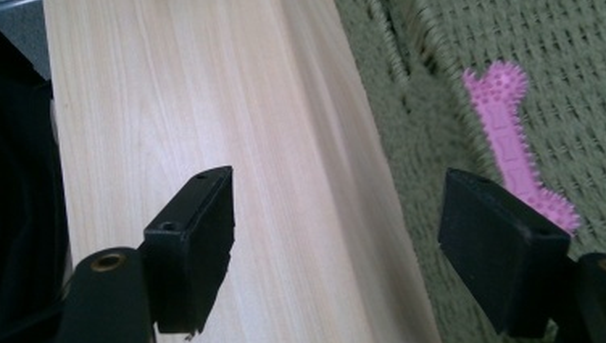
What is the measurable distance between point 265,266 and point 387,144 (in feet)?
0.377

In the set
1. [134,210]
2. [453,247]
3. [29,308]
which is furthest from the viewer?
[29,308]

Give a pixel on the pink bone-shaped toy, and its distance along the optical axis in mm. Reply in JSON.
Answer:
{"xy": [518, 152], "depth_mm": 206}

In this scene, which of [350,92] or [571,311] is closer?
[571,311]

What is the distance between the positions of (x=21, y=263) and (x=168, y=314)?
31.4 cm

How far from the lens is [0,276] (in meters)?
0.288

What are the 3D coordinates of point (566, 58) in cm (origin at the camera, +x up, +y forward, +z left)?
(8.0, 24.7, -18.8)

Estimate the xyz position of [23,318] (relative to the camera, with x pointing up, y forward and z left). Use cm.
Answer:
(-12.2, 29.1, 23.2)

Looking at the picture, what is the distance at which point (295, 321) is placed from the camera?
0.226 meters

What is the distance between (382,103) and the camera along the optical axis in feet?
0.721

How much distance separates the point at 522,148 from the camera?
0.678ft

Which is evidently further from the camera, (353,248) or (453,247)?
(353,248)

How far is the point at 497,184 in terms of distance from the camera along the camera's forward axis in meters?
0.088

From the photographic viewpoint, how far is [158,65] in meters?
0.276

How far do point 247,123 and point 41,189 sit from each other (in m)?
0.230

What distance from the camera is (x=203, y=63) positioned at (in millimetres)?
274

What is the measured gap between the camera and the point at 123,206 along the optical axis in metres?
0.251

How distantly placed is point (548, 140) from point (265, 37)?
21.7 cm
